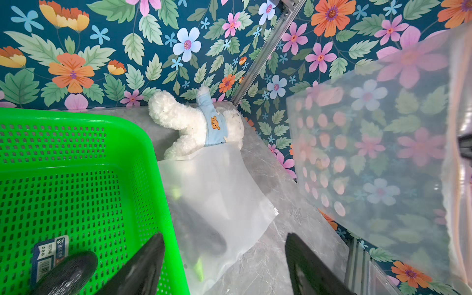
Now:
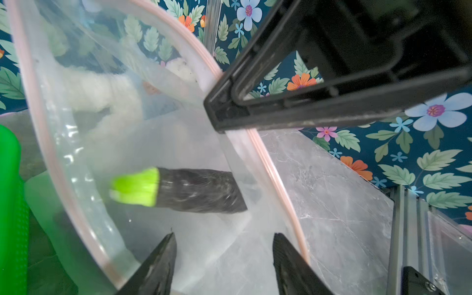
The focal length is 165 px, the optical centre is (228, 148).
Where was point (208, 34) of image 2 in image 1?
[241, 88]
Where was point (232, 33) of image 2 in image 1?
[259, 95]
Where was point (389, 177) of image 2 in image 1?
[347, 230]
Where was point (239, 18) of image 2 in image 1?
[267, 88]
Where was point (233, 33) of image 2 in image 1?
[260, 95]
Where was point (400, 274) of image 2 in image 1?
out of view
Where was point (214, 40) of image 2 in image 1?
[244, 94]
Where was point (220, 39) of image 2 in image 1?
[248, 94]
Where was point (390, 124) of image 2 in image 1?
[353, 192]
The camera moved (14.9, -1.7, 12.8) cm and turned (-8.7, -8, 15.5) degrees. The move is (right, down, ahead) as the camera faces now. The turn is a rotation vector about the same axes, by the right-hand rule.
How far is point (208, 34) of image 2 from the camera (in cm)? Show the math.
In image 1: (241, 88)
Lens distortion: small, but non-square pixels can throw off triangulation
Depth by eye ≈ 59.8 cm
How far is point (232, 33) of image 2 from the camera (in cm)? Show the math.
In image 1: (259, 95)
Lens distortion: small, but non-square pixels can throw off triangulation
Depth by eye ≈ 57.3 cm
